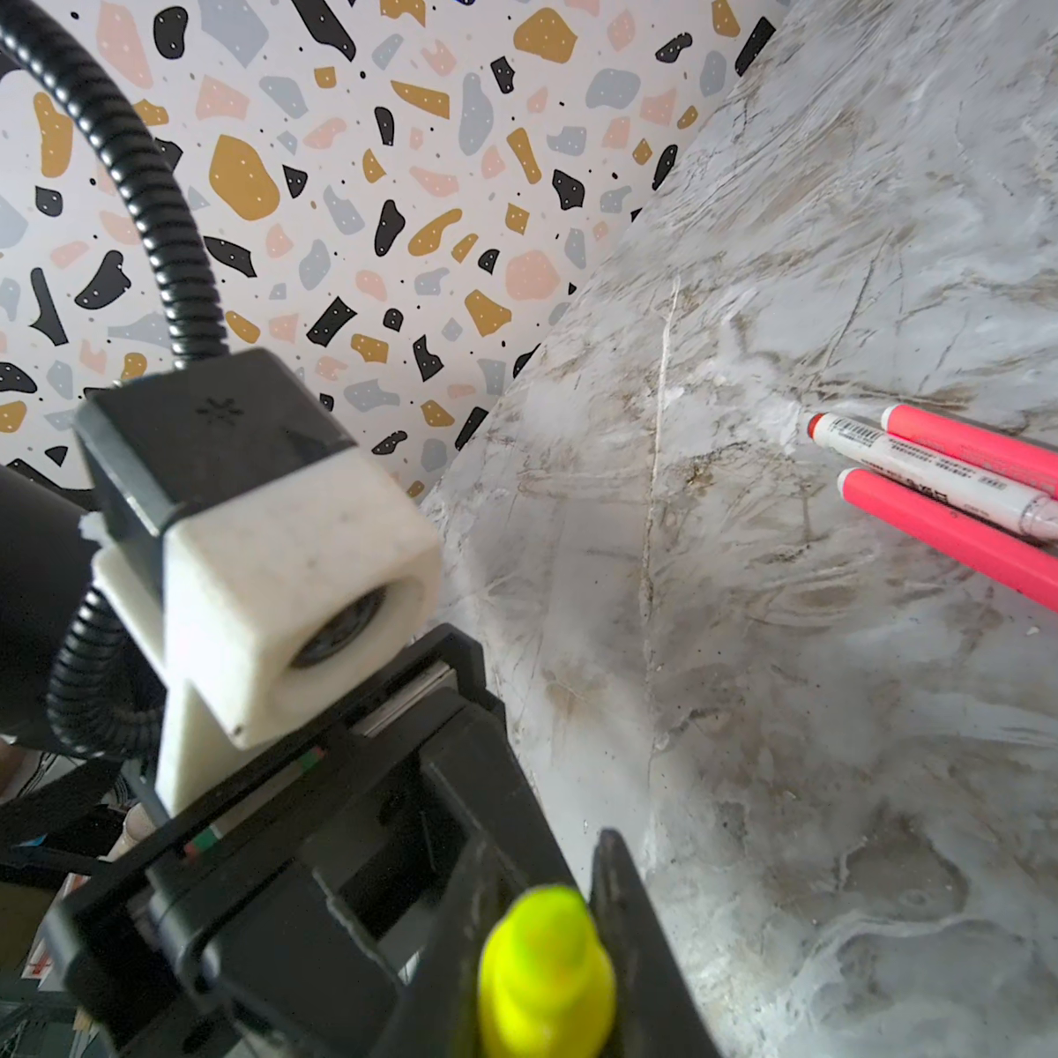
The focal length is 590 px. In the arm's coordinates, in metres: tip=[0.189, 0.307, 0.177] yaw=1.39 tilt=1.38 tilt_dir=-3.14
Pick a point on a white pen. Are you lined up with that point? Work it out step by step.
White pen: pixel (939, 481)
Where the gripper would land if lowered vertically: (914, 1023)
Error right in the image ≈ 0.086 m
Error up in the image ≈ 0.146 m
Image right, in the arm's axes = (cos(yaw), sin(yaw)) = (cos(1.39), sin(1.39)) = (0.180, 0.984)
Image up, in the arm's axes = (-sin(yaw), cos(yaw)) = (-0.984, 0.180)
Move = error right × image right + error up × image up = 0.086 × (0.180, 0.984) + 0.146 × (-0.984, 0.180) = (-0.128, 0.111) m
Goal = tip + move = (0.189, 0.307) + (-0.128, 0.111) = (0.061, 0.418) m
Length of the move = √((-0.128)² + 0.111²) = 0.169 m
Lined up (within 0.02 m)? 0.169 ≥ 0.02, so no
